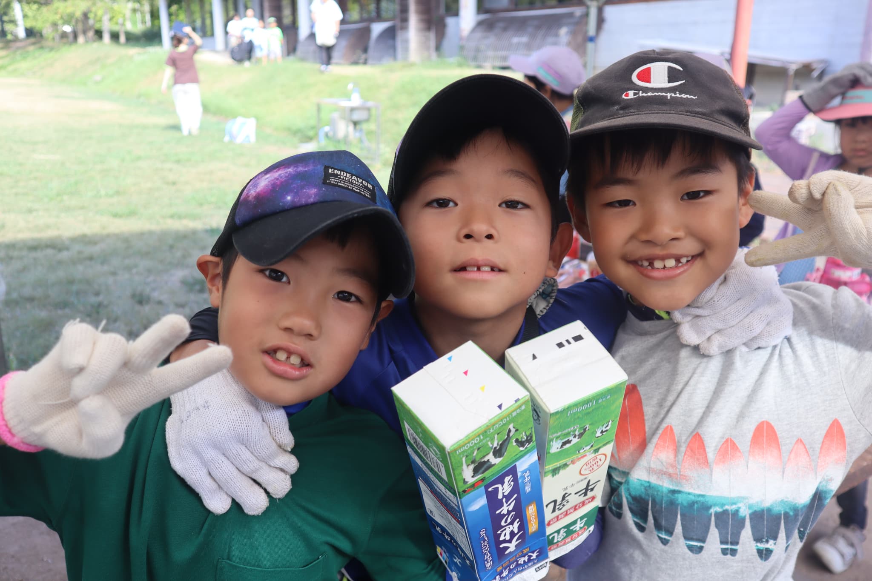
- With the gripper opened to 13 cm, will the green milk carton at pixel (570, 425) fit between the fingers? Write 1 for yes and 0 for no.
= 1
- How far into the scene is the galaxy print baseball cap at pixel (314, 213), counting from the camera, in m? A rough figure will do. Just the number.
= 0.70
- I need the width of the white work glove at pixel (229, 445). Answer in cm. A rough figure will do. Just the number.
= 10
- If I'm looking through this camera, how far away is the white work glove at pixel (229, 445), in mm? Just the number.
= 697
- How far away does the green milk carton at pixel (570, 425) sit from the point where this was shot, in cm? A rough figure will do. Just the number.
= 66
